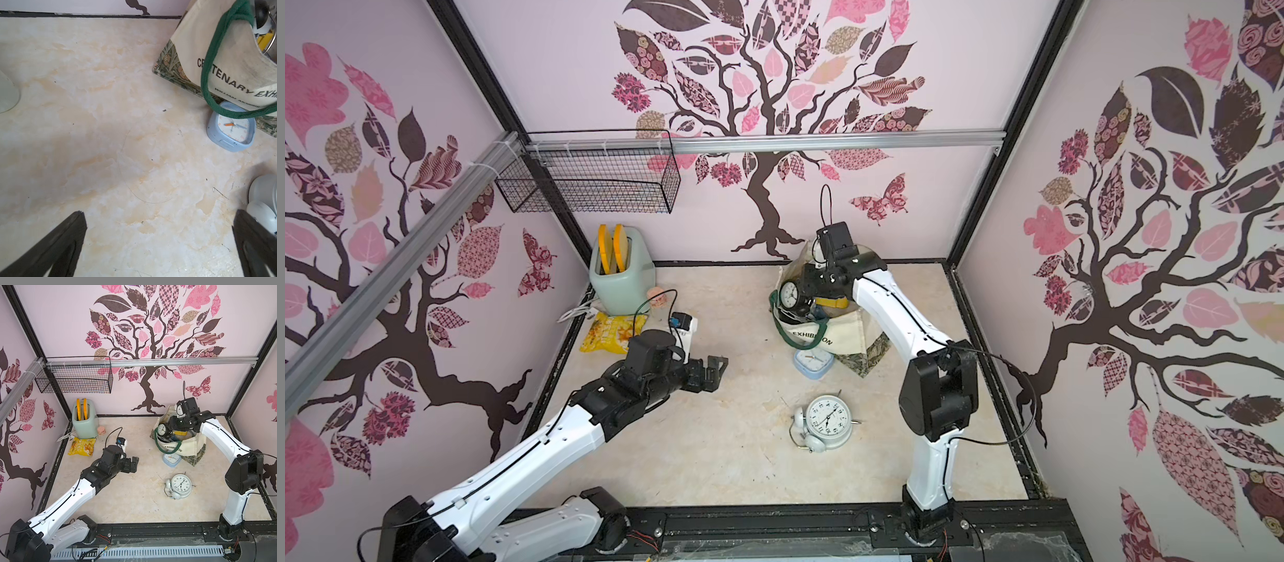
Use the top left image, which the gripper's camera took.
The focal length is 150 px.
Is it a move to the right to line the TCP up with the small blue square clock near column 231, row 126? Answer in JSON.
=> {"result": true}
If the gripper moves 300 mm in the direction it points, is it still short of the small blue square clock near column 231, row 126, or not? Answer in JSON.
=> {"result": false}
